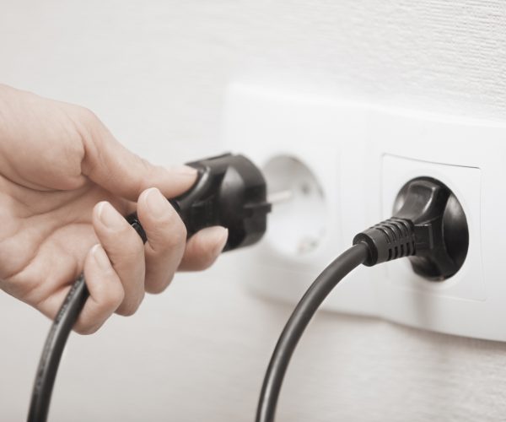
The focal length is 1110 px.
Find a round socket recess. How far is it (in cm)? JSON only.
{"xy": [294, 206], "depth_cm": 45.9}
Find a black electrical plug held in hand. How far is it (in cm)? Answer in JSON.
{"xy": [224, 201], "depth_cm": 42.4}
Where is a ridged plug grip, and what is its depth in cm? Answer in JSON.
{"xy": [388, 240], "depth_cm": 38.6}
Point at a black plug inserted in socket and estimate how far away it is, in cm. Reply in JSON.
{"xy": [438, 225], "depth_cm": 40.3}
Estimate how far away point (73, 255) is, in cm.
43.1
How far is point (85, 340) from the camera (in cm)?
53.6
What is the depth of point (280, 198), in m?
0.45
